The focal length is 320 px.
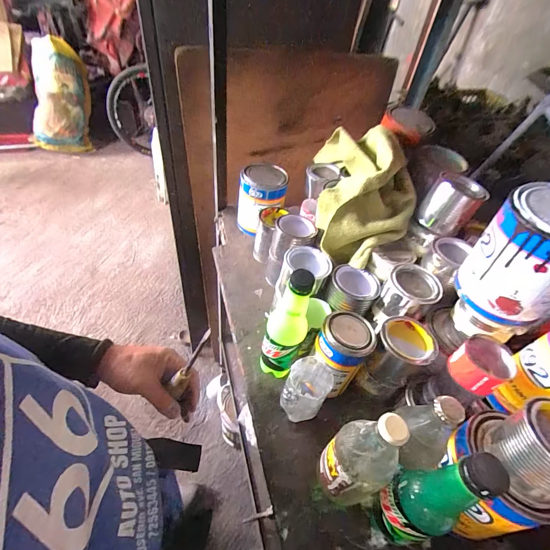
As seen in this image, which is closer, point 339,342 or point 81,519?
point 81,519

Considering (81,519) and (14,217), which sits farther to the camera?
(14,217)

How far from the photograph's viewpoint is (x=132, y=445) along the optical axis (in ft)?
1.05

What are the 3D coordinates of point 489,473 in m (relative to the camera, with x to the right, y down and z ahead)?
(0.168, 0.155, 0.247)

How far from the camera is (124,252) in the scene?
2.00 metres

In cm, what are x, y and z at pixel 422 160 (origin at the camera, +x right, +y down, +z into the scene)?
(27.6, -21.4, 59.1)

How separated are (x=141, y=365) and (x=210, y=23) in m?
0.56

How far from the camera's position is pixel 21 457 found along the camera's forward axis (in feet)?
0.63

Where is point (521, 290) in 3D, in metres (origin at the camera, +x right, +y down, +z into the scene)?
(0.265, 0.017, 0.339)

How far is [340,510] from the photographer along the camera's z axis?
0.39 m

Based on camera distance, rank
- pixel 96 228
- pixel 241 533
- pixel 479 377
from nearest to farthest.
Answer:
pixel 479 377, pixel 241 533, pixel 96 228

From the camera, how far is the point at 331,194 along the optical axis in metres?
0.53

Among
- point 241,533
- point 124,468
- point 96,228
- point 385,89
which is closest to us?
point 124,468

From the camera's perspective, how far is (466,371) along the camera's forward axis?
0.35 m

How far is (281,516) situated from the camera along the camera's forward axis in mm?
377

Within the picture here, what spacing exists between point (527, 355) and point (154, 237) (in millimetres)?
2061

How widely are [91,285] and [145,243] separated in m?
0.42

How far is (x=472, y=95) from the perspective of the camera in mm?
1992

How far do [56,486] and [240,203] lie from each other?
1.949 feet

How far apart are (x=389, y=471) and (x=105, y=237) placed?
2.23 meters

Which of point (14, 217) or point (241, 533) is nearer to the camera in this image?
point (241, 533)

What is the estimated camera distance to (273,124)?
0.80 m

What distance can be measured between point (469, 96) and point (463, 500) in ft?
7.93
